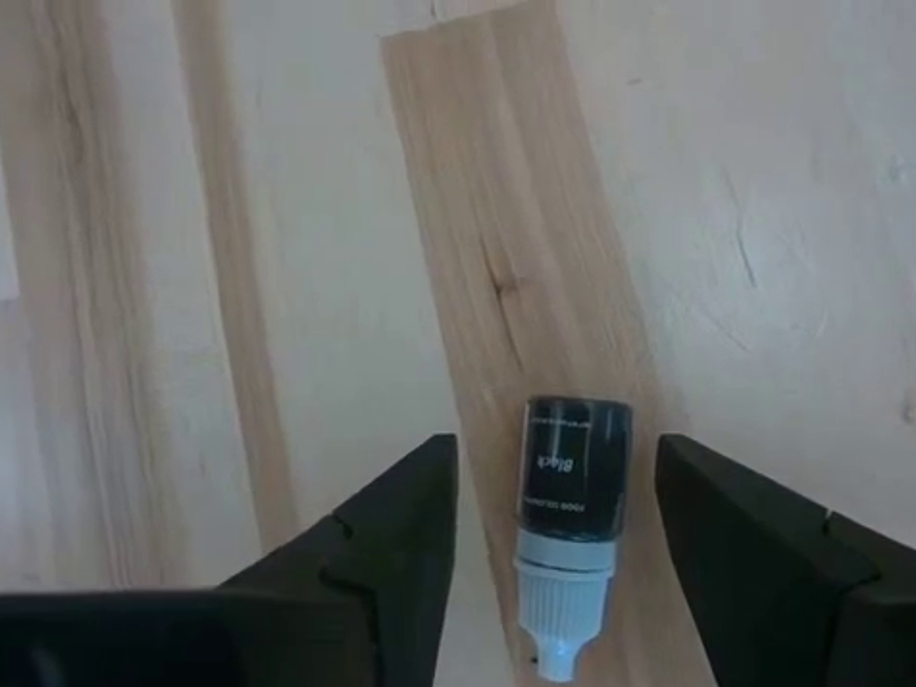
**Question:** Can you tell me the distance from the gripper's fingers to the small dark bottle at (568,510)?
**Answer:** 0.010 m.

